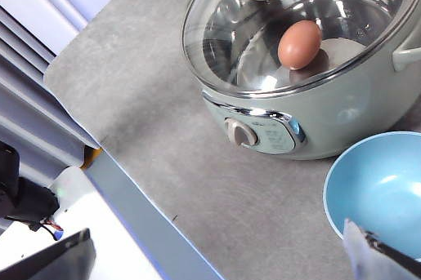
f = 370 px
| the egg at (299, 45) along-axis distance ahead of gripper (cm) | 30.1 |
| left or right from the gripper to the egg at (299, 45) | right |
